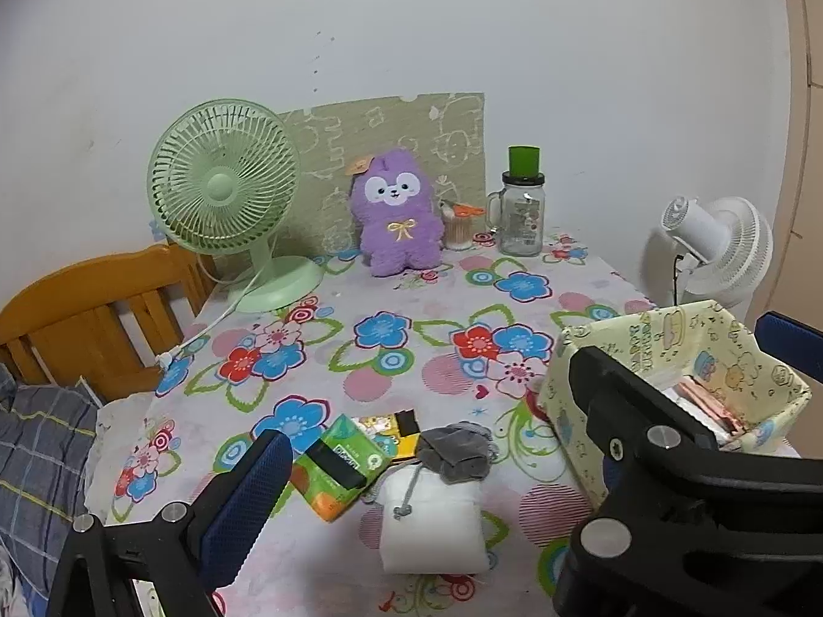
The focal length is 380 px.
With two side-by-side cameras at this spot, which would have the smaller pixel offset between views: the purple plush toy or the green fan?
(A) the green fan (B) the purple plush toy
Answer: B
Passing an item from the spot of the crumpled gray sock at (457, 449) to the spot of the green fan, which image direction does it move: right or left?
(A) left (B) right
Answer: A
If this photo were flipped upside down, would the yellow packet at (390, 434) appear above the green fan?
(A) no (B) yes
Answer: B
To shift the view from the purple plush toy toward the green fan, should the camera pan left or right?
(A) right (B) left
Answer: B
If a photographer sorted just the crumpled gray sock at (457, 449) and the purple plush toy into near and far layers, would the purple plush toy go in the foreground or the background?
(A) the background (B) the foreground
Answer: A
